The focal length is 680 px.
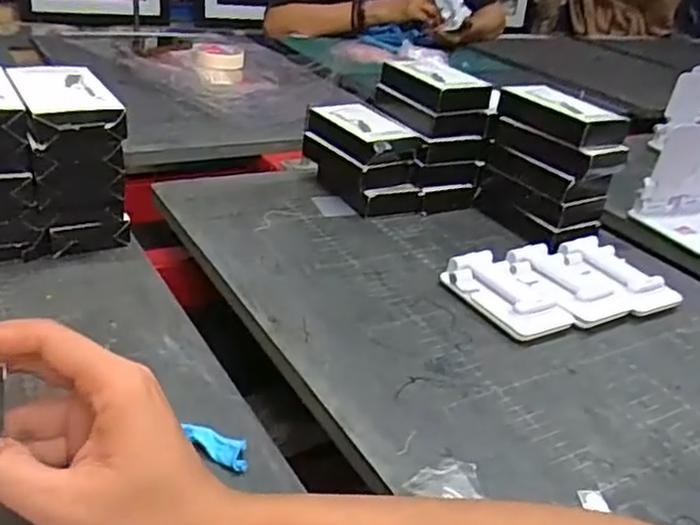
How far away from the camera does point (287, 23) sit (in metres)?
1.558

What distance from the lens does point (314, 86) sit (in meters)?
1.111

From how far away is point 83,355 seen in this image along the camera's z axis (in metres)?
0.303

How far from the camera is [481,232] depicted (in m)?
0.731

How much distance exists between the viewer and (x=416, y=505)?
30.4 cm

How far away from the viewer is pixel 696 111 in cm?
110.2

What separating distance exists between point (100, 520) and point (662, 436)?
370mm

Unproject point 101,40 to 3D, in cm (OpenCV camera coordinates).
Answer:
(-43.4, -38.7, 116.8)

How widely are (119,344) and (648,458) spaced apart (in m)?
0.370

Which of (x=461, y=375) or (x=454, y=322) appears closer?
(x=461, y=375)

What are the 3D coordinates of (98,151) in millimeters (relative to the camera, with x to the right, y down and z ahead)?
(-202, -89, 537)

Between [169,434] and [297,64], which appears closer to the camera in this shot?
[169,434]

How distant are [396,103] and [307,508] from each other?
1.865 ft

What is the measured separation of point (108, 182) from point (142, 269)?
79mm

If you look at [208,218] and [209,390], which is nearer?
[209,390]

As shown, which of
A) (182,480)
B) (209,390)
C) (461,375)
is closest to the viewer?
(182,480)

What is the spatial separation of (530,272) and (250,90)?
62.6 centimetres

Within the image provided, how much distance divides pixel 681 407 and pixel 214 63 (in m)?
0.943

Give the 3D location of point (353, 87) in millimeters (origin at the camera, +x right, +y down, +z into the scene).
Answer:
(5, -290, 1127)

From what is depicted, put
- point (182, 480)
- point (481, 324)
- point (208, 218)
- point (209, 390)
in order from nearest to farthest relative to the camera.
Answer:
point (182, 480) < point (209, 390) < point (481, 324) < point (208, 218)

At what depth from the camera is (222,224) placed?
0.653 m

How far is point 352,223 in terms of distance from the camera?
703 millimetres

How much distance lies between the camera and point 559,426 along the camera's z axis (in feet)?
1.531
